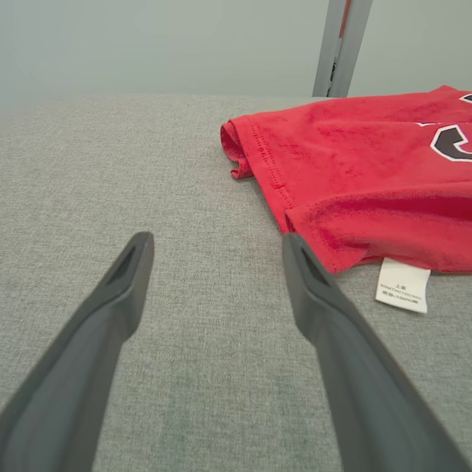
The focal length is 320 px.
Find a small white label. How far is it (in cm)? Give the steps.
Position in the image: (402, 280)
Edge pixels: (379, 279), (425, 291)
Apparent size = √((425 - 379)² + (291 - 279)²) = 48 px
Real size ≈ 2.6 cm
Distance from the camera = focal length × real size / apparent size = 320 × 2.6 / 48 = 17.3 cm
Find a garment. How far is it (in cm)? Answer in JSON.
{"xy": [440, 195], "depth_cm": 18.4}
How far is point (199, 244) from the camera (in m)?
0.207
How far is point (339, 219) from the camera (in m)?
0.184
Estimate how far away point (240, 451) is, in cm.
13.2
